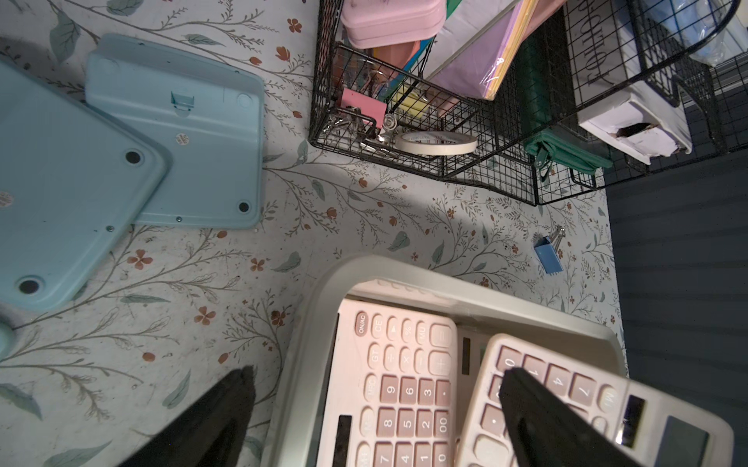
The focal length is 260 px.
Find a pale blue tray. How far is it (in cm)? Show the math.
Position in the image: (185, 99)
Opposite edges: (169, 225), (177, 50)
Size in pixels = √((177 - 169)² + (225 - 50)²) = 175 px
Actual size ≈ 14.3 cm
Depth = focal length × actual size / size in pixels = 260 × 14.3 / 175 = 21.2 cm
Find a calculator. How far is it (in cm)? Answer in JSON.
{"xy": [388, 420], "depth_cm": 19.5}
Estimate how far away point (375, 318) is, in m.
0.202
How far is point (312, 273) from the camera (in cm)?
26.1
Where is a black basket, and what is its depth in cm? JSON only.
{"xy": [500, 169], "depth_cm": 42.4}
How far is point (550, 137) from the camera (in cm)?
28.2
